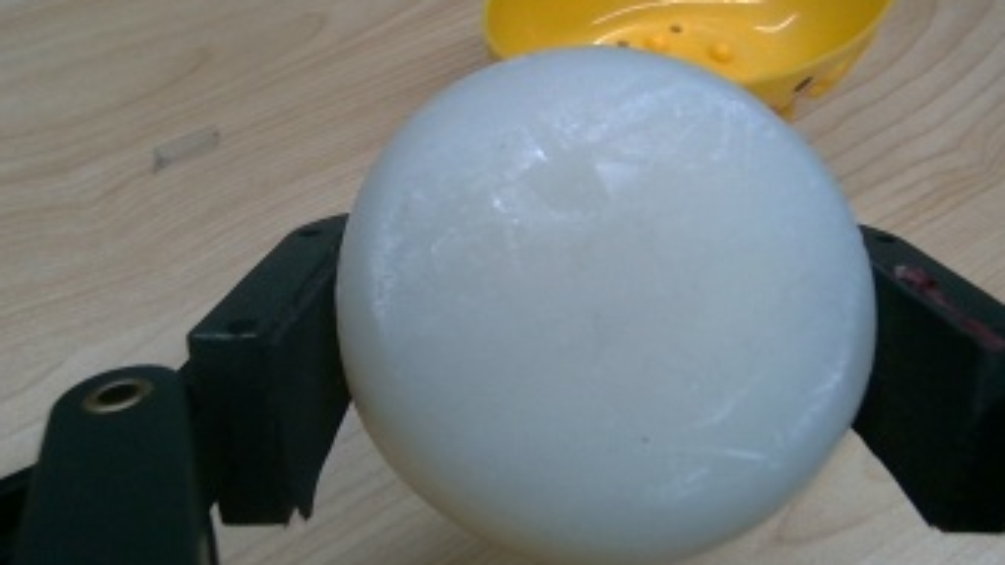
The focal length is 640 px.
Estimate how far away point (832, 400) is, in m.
0.071
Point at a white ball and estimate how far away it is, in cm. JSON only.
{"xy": [607, 312], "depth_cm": 7.0}
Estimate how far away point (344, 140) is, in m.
0.211
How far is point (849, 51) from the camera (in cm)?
17.7
